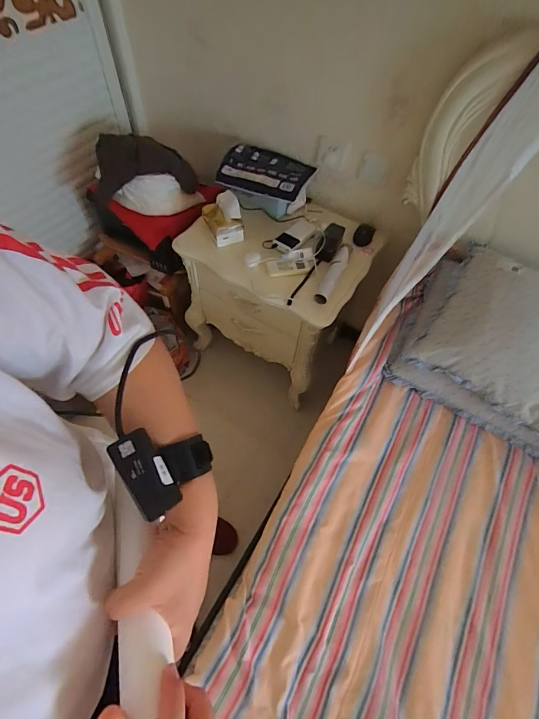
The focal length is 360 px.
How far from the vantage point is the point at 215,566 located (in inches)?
47.01

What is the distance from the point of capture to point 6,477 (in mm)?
212

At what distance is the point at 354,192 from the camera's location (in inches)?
47.76

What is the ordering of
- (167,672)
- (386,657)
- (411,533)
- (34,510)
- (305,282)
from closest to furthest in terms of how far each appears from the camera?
(34,510) → (167,672) → (386,657) → (411,533) → (305,282)

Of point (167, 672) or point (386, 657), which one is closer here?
point (167, 672)

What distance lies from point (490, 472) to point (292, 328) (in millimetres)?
651

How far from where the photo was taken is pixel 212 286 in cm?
122.5

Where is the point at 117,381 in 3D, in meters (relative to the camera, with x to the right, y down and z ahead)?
(-0.136, 0.020, 0.329)

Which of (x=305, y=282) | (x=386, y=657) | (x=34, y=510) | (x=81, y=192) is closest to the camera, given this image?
(x=34, y=510)

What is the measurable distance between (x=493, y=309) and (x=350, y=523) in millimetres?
600

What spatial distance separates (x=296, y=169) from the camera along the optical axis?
1.156 meters

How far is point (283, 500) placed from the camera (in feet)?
2.768

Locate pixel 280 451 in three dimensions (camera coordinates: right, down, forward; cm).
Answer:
(4.5, 39.3, 156.9)

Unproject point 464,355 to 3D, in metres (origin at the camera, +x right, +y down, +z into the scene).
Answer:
(0.456, -0.011, 0.850)

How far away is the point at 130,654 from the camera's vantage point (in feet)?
0.948

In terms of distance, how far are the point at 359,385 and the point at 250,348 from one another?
0.565m

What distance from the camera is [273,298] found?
1.068 m

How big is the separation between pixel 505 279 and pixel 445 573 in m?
0.716

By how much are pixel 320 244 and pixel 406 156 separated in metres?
0.356

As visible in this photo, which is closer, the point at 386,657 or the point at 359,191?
the point at 386,657

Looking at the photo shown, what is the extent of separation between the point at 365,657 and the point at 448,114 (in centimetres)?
123.0

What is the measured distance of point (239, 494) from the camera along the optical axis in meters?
1.581

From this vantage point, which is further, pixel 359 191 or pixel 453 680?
pixel 359 191
